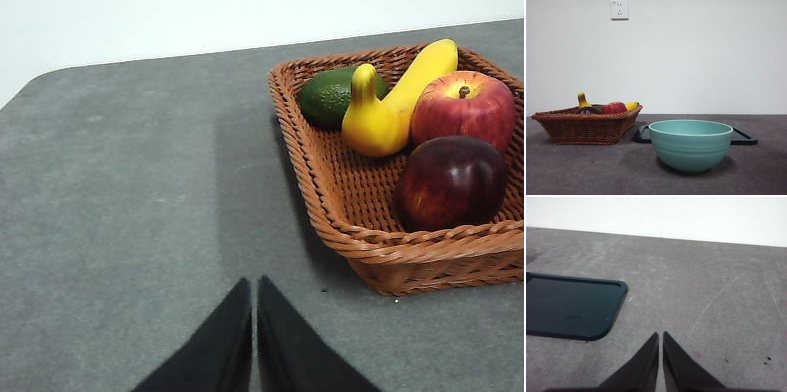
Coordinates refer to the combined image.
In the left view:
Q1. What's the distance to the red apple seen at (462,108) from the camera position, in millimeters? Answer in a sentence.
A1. Looking through the camera, the red apple seen at (462,108) is about 311 mm away.

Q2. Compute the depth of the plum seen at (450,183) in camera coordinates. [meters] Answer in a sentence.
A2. From where the picture was taken, the plum seen at (450,183) is about 0.261 m away.

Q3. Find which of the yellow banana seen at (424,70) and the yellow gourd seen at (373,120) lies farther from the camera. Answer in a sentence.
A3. Of the two, the yellow banana seen at (424,70) and the yellow gourd seen at (373,120), the farther is the yellow banana.

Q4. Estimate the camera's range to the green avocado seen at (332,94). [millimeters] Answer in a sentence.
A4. From the lens, the green avocado seen at (332,94) is about 402 mm away.

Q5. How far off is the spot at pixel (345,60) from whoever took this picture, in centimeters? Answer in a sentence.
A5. From where the picture was taken, the spot at pixel (345,60) is about 44.3 cm away.

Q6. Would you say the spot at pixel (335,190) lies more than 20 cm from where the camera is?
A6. Yep.

